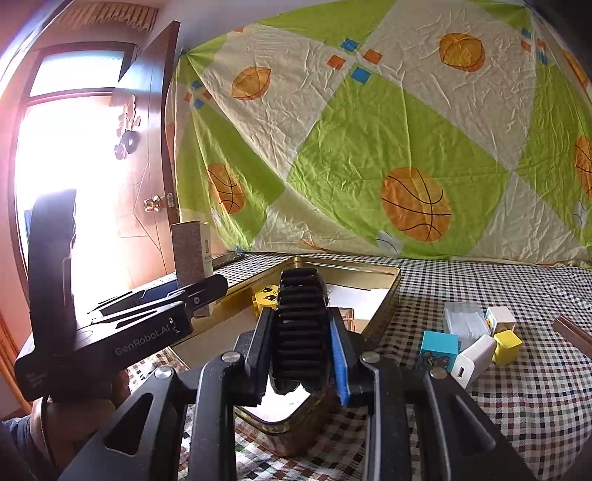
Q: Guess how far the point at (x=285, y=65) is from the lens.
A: 0.44 meters.
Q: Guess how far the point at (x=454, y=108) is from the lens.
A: 0.32 meters.
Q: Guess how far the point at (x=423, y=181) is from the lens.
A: 0.40 meters.
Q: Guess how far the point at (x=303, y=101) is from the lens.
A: 0.46 meters.
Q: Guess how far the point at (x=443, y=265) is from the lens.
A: 0.42 meters.
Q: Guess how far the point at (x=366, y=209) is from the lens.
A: 0.48 meters.
